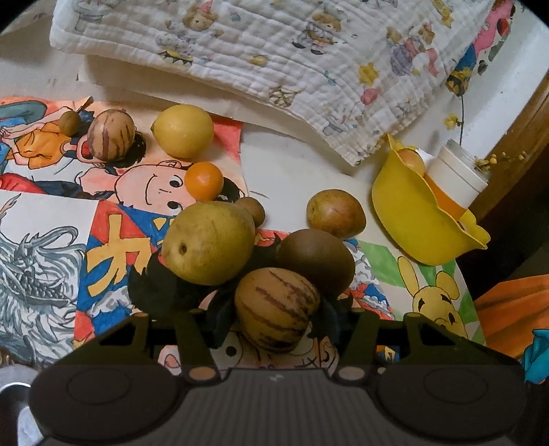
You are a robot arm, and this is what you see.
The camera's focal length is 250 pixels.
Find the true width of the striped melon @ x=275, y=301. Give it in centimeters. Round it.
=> 4
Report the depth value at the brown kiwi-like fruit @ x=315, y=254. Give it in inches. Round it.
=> 7
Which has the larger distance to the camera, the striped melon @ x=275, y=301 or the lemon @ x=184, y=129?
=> lemon
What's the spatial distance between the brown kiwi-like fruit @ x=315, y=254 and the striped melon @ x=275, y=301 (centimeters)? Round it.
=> 6
